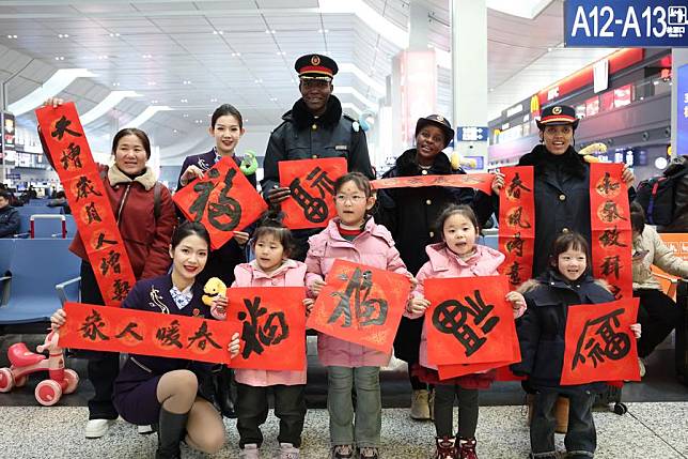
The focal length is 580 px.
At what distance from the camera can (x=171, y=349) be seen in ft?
8.31

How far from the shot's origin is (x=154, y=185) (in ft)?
10.1

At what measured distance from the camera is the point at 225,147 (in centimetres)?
314

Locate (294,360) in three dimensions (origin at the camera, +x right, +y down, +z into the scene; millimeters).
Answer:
(-222, 582, 2611)

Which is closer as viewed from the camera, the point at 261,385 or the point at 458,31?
the point at 261,385

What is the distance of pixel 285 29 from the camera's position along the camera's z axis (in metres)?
14.1

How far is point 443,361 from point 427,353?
0.08 metres

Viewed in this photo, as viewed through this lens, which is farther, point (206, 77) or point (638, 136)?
point (206, 77)

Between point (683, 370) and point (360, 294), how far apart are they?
254 cm

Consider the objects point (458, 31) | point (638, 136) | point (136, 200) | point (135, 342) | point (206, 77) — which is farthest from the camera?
point (206, 77)

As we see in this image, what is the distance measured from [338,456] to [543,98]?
18.0 metres

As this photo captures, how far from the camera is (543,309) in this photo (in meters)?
2.70

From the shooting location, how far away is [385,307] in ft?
8.43

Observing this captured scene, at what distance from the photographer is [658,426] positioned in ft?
10.4

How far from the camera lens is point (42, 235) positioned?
7.43 metres

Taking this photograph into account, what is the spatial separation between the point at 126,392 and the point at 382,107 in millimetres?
20988

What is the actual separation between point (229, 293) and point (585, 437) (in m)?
1.73

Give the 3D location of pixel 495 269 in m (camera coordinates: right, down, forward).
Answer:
(0.70, 0.18, 2.72)

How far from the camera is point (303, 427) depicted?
3.21 meters

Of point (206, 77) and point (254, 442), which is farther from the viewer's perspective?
point (206, 77)

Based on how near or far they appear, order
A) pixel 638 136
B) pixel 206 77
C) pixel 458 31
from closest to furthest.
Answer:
pixel 458 31 → pixel 638 136 → pixel 206 77

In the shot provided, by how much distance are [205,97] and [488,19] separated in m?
16.5

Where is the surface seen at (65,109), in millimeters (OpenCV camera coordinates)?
(-1460, -628, 3066)
